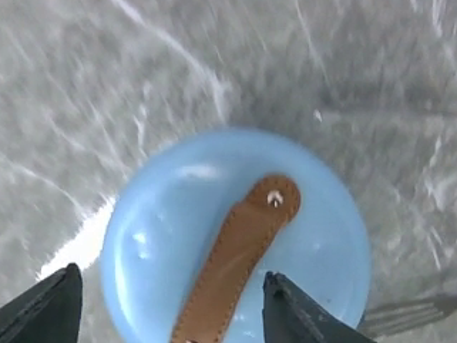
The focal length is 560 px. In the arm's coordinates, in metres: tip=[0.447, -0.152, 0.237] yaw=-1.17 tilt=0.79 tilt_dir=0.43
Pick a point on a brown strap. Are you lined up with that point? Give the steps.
Brown strap: pixel (266, 211)
Spot straight below the gripper: (184, 248)
Gap right in the picture ~ 0.031 m
Gap up in the picture ~ 0.014 m
Picture right, in the arm's axes = (cos(yaw), sin(yaw)) = (cos(-1.17), sin(-1.17)) = (0.390, -0.921)
Picture up, in the arm's axes = (-sin(yaw), cos(yaw)) = (0.921, 0.390)
Move = gap right * picture right + gap up * picture up = 0.031 * (0.390, -0.921) + 0.014 * (0.921, 0.390) = (0.025, -0.023) m
New position = tip + move = (0.447, -0.152) + (0.025, -0.023) = (0.472, -0.175) m
Distance to move = sqrt(0.025**2 + (-0.023)**2) = 0.034 m
Lined up (within 0.02 m)? 0.034 >= 0.02, so no
